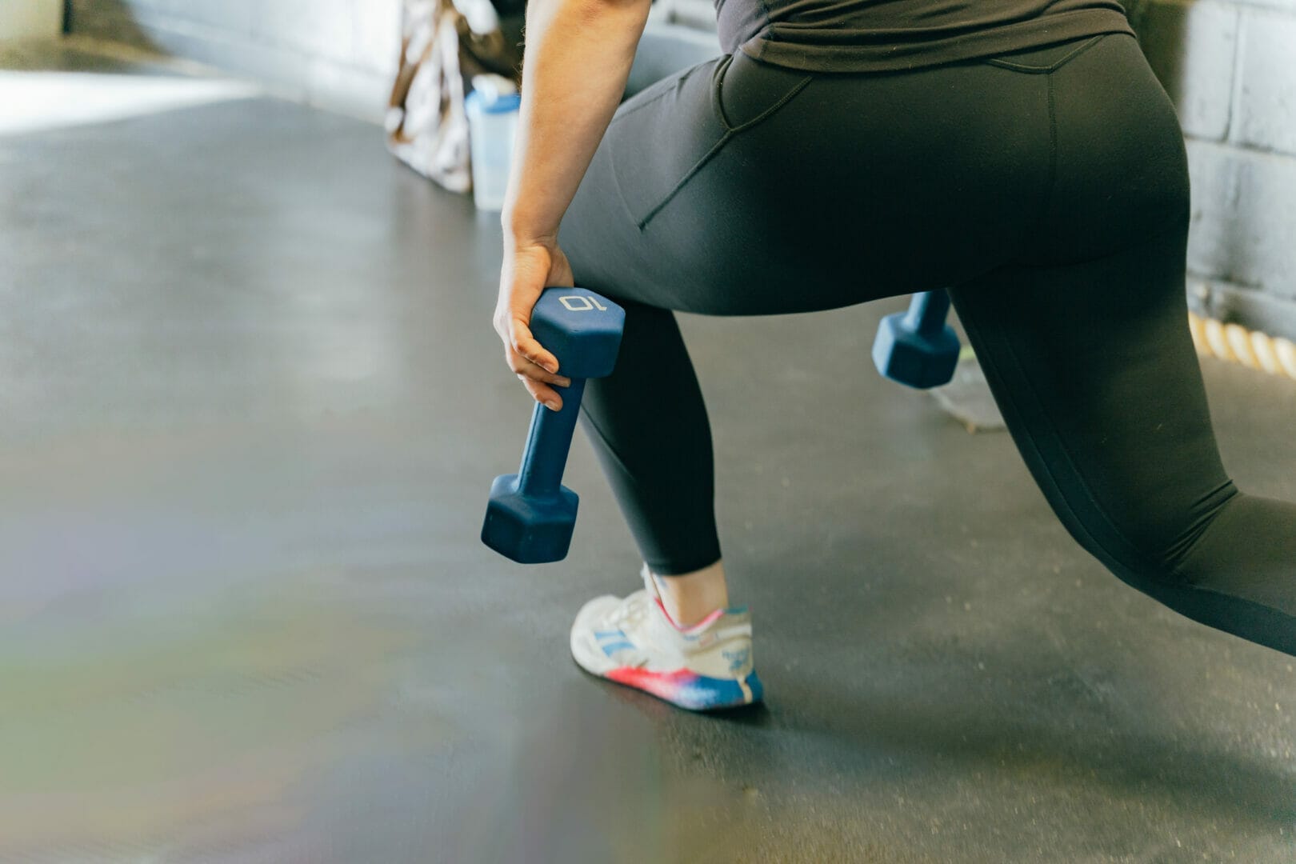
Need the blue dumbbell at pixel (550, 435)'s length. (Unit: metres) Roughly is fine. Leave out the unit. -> 0.2
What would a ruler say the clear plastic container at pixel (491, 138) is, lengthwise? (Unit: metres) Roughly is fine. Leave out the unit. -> 0.2
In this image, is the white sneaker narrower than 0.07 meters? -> nope
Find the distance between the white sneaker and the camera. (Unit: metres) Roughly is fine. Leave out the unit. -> 1.8
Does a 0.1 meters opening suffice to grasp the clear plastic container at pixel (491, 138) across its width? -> yep
